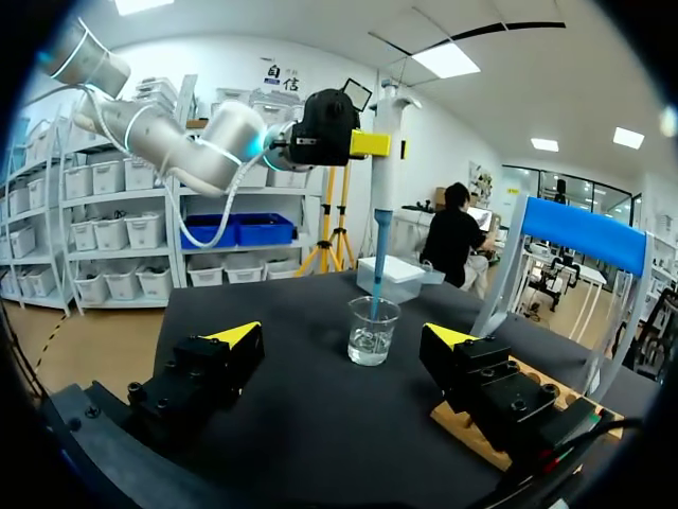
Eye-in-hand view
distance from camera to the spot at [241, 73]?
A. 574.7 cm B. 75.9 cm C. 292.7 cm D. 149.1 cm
D

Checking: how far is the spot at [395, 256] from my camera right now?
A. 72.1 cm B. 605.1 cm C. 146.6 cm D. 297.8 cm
D

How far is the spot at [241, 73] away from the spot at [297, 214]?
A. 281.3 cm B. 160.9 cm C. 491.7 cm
B

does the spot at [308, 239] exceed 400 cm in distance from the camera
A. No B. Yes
A

